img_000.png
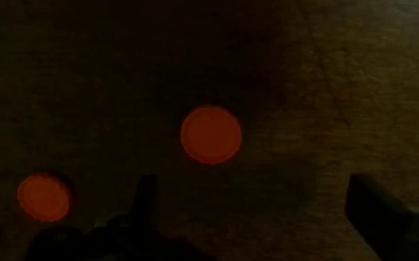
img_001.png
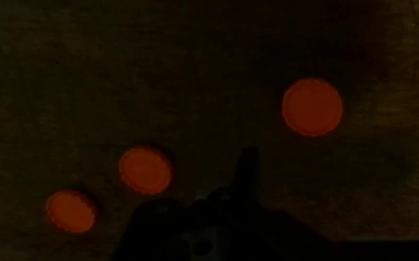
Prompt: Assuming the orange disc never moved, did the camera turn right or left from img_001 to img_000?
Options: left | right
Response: right

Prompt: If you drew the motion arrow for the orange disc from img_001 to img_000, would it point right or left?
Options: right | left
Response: left

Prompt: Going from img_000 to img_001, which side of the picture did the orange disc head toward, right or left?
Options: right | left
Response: right

